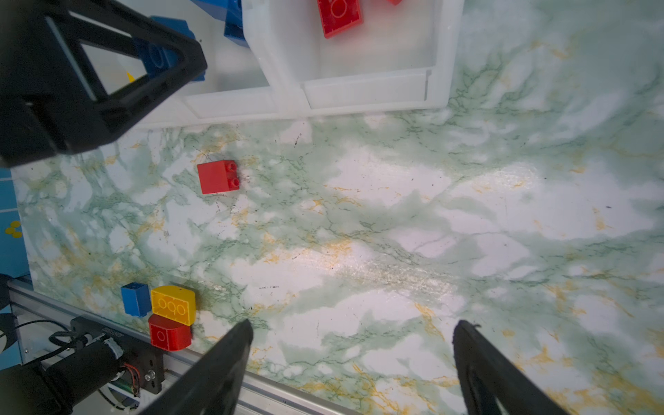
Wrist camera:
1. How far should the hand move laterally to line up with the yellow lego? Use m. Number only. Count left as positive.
+0.222
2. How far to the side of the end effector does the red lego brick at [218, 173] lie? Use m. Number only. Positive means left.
+0.141
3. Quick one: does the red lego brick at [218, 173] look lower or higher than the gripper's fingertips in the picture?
higher
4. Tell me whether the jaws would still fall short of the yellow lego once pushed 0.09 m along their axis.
yes
